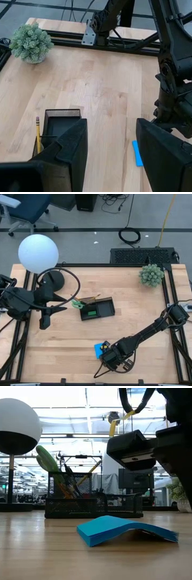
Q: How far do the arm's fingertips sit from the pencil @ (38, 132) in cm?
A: 36.8
